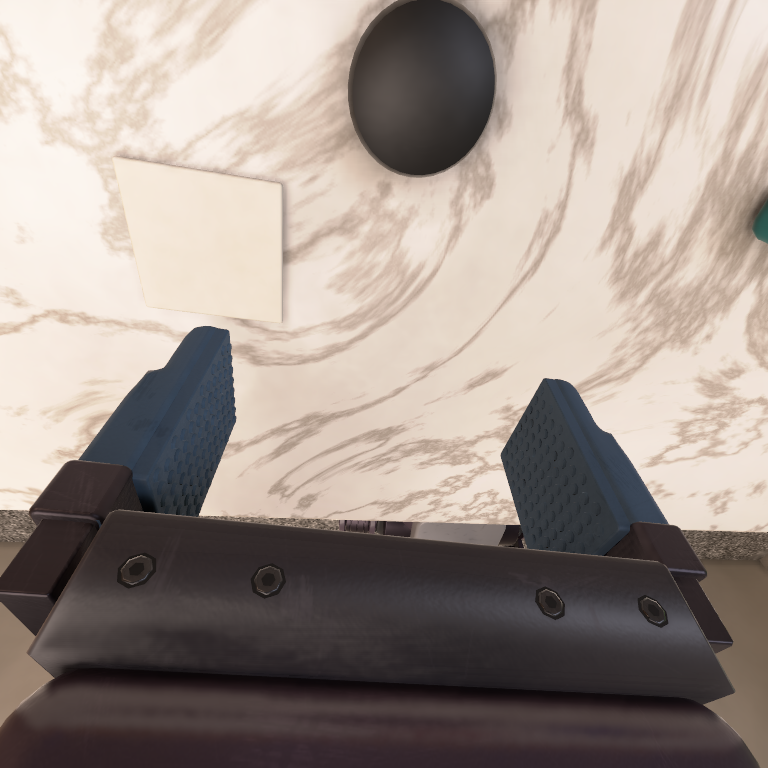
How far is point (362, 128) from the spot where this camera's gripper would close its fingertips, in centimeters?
18.6

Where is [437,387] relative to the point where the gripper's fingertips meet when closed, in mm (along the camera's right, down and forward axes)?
(52, -2, 258)

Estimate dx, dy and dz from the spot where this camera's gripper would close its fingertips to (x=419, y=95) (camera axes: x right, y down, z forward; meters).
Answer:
(0.020, -0.163, 0.088)

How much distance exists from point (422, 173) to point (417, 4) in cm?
7.7

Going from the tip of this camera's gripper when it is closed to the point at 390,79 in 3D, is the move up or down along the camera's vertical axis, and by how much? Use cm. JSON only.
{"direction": "up", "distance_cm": 16.8}

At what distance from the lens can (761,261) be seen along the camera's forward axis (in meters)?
0.317

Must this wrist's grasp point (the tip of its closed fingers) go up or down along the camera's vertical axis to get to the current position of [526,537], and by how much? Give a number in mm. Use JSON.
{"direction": "down", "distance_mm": 42}

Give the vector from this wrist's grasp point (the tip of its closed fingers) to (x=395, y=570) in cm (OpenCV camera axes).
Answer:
(0.2, 2.4, -6.9)

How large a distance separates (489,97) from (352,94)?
0.077 m

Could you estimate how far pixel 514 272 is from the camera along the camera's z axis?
12.54 inches

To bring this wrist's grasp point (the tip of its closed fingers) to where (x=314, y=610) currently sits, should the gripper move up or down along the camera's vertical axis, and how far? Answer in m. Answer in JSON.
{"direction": "down", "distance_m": 0.026}

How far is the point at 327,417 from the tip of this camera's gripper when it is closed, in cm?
28.7

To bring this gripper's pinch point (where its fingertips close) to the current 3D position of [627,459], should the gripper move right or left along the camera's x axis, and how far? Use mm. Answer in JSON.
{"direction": "right", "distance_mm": 62}

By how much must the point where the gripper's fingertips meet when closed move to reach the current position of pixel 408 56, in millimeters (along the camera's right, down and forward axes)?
(13, -176, 77)

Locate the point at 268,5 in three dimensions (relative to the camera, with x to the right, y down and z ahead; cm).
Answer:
(-6.4, -20.8, 22.0)

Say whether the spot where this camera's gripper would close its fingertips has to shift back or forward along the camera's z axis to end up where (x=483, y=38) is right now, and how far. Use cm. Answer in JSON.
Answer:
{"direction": "forward", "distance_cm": 7.9}

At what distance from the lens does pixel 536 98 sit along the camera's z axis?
0.816 ft

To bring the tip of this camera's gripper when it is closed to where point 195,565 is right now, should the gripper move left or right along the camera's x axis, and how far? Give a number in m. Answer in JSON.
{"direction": "left", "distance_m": 0.026}

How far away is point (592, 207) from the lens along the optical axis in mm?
289

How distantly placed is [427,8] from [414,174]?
76 millimetres
